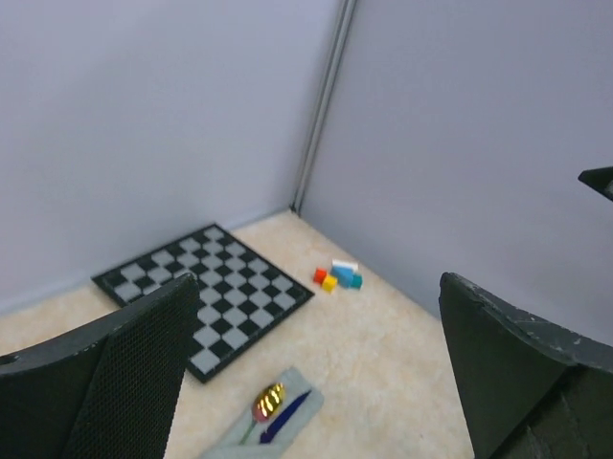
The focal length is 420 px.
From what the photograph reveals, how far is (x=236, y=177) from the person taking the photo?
99.5cm

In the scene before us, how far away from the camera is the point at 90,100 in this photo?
651 millimetres

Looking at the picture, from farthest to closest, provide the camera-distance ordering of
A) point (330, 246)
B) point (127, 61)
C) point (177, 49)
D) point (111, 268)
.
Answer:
point (330, 246) > point (111, 268) > point (177, 49) > point (127, 61)

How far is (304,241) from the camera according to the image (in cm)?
108.1

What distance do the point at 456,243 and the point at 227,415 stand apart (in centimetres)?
60.1

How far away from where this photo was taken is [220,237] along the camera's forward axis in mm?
979

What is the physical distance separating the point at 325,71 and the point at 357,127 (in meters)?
0.159

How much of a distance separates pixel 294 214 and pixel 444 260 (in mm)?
429

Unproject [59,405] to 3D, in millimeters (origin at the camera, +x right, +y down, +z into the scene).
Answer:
(-41, 30, 70)

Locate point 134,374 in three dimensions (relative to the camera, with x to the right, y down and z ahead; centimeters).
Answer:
(-4.0, 3.4, 9.8)

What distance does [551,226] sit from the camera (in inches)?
31.02

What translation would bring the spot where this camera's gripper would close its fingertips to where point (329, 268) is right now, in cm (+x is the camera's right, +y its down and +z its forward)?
(5.1, 7.6, 86.6)

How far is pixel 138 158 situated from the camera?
2.528 feet

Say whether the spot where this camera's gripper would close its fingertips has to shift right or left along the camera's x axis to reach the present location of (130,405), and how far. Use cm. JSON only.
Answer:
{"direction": "left", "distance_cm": 4.5}

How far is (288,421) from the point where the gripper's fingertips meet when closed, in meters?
0.597

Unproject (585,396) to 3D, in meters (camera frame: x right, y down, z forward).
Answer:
(0.046, 0.028, 0.066)

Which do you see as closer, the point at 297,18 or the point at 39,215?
the point at 39,215

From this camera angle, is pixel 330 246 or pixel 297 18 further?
pixel 330 246

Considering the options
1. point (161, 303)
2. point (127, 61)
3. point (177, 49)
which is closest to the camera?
point (161, 303)

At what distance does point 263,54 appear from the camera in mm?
849

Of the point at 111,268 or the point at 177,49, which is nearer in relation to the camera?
the point at 177,49

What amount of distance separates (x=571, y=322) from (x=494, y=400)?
88.1cm

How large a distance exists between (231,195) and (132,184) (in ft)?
0.887

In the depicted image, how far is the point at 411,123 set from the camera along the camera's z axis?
3.009ft

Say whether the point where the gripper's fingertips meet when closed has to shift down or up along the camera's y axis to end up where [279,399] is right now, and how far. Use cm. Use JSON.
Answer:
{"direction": "down", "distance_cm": 25.7}

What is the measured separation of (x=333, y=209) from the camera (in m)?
1.152

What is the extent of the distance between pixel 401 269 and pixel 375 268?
6.6 cm
